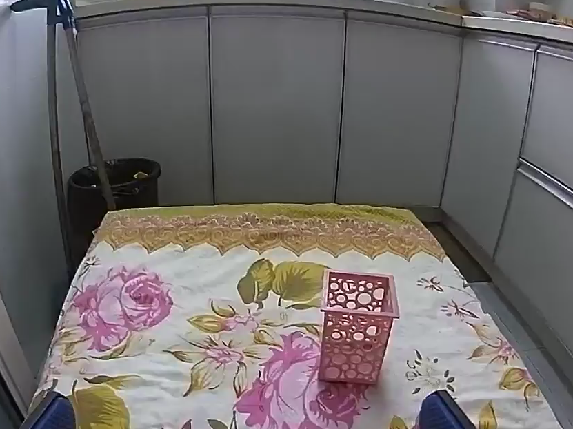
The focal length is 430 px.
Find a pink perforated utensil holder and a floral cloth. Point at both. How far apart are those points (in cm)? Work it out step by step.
Pink perforated utensil holder: pixel (358, 349), depth ≈ 42.7 cm
Floral cloth: pixel (186, 339), depth ≈ 51.3 cm
Difference in the image plane ≈ 19.0 cm
Depth difference = 51.3 - 42.7 = 8.6 cm
Distance = √(difference in the image plane² + depth difference²) = √(19.0² + 8.6²) = 20.9 cm
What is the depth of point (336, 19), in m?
1.070
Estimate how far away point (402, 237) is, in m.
0.728
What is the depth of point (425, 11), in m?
1.039
